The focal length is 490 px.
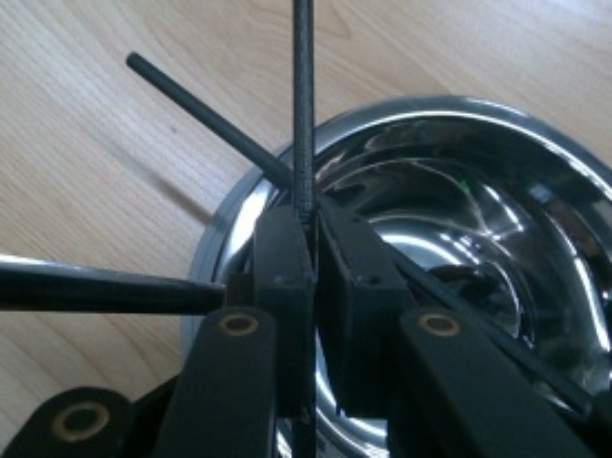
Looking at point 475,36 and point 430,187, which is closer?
point 430,187

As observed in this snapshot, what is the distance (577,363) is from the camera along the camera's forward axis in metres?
0.159

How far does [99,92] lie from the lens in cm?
17.7

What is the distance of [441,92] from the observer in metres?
0.204

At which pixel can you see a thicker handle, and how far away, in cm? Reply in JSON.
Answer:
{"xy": [18, 281], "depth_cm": 8.4}

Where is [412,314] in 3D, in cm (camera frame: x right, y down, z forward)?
(1.6, 1.3, 7.5)

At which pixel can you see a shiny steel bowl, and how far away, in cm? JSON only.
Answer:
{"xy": [508, 230], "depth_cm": 16.9}

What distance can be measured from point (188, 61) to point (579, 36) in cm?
17.3

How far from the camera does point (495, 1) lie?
8.63 inches

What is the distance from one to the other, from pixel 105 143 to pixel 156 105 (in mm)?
24

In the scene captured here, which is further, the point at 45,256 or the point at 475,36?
the point at 475,36

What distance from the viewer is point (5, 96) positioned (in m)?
0.170

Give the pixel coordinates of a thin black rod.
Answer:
(301, 67)

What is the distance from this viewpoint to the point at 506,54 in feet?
0.702

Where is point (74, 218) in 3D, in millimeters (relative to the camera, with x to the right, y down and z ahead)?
(-82, -4, 165)

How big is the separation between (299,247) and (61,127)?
0.420 ft

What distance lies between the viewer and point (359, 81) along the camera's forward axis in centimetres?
19.8

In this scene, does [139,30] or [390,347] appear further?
[139,30]

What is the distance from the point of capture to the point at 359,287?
2.95 inches

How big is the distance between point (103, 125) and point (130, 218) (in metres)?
0.038
